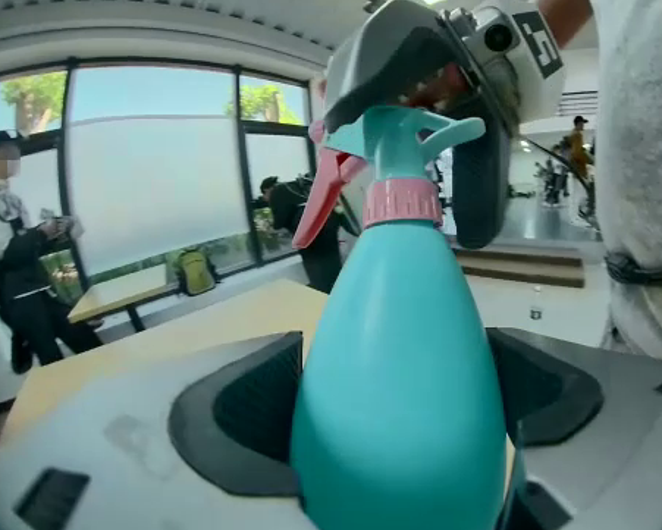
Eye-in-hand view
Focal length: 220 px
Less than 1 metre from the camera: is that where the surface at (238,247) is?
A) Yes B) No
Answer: B) No
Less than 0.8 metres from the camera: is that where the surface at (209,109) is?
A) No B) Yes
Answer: A) No
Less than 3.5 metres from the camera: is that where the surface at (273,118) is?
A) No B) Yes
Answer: B) Yes
